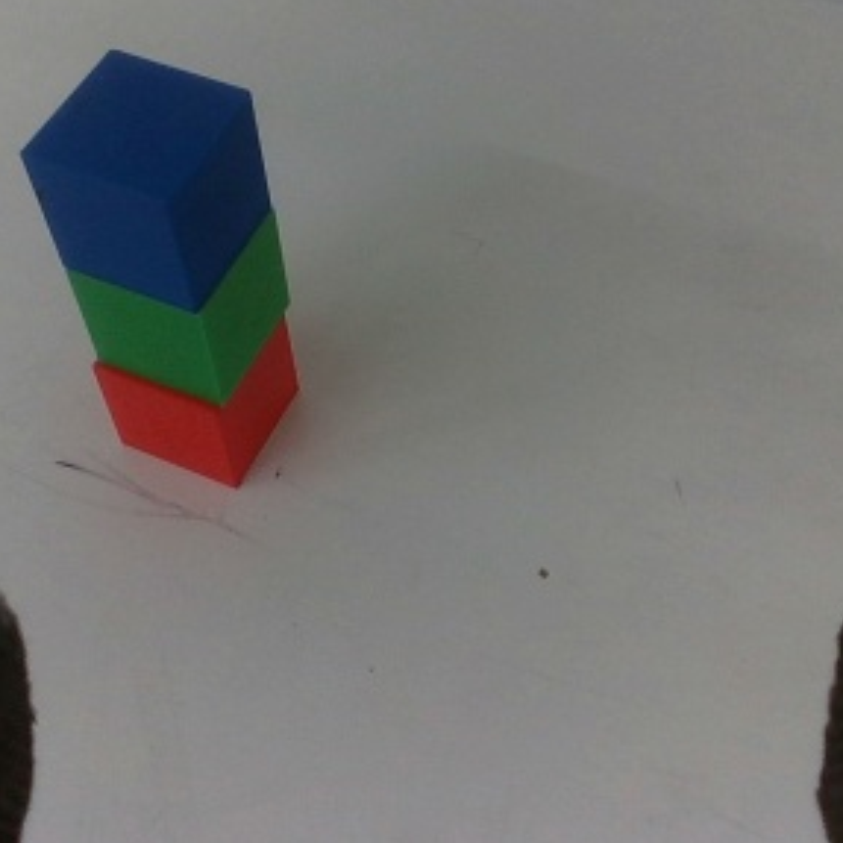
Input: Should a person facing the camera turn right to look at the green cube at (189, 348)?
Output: yes
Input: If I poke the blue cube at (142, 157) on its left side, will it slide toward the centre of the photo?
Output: yes
